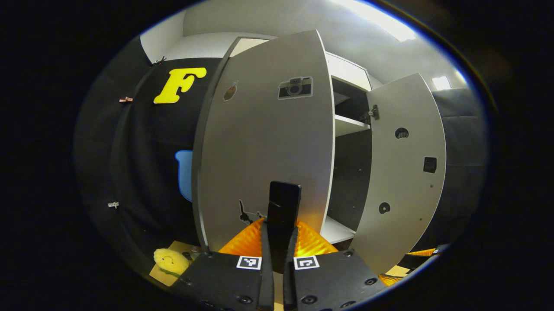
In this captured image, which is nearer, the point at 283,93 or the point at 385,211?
the point at 283,93

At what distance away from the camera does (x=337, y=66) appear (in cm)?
36.0

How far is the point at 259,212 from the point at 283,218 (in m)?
0.065

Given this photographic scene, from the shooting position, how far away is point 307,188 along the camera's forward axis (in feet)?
0.457

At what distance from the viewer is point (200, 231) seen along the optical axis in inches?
9.94

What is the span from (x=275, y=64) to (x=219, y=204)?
0.286 meters

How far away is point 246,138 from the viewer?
192mm

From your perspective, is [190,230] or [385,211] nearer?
[385,211]

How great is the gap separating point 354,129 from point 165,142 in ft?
2.830

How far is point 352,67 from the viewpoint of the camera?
0.374m

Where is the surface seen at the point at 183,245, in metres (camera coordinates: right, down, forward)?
(-0.572, 0.627, 0.537)

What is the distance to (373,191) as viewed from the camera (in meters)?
0.350

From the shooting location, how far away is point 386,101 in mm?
299

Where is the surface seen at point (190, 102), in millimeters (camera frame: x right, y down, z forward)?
(-461, -333, 588)

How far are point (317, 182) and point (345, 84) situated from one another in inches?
17.72

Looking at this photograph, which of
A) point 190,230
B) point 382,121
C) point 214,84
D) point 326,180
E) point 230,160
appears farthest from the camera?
point 190,230

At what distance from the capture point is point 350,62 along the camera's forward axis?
37.4 cm

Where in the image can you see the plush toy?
(169, 261)
